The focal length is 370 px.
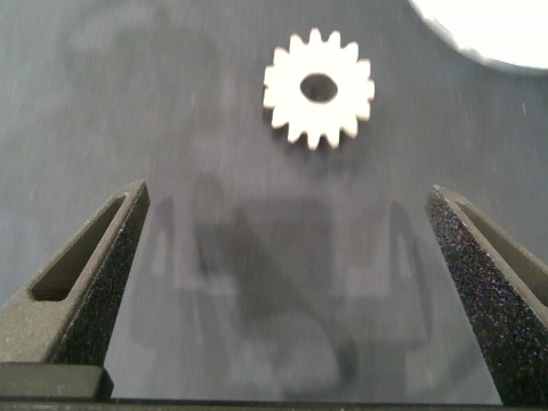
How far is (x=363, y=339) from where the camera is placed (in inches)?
6.52

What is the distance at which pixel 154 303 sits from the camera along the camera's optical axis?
158 millimetres

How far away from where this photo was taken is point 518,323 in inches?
3.24

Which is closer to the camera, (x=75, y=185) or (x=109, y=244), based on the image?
(x=109, y=244)

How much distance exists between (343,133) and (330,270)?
61 mm

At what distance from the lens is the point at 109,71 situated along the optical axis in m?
0.158

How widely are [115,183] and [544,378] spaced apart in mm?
153

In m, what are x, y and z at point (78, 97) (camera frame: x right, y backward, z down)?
(-0.085, -0.157, -0.047)

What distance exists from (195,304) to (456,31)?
0.166 meters

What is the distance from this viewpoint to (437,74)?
0.172m

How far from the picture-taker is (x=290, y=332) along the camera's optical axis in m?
0.163

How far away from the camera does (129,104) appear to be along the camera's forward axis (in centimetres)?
15.9

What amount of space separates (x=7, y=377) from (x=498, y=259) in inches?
4.14

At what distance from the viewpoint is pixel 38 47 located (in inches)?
6.13

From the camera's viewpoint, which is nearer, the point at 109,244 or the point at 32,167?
the point at 109,244

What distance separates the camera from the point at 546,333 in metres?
0.075

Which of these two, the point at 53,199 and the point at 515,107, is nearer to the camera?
the point at 53,199

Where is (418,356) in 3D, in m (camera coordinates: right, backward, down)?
(0.064, -0.167, 0.068)

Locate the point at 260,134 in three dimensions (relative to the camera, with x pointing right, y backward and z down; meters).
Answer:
(-0.006, -0.164, -0.031)

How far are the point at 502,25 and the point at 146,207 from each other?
0.564 ft

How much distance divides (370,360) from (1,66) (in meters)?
0.206

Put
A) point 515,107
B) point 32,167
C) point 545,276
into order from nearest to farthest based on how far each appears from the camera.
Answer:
point 545,276, point 32,167, point 515,107

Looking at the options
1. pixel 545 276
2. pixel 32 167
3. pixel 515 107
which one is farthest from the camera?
pixel 515 107
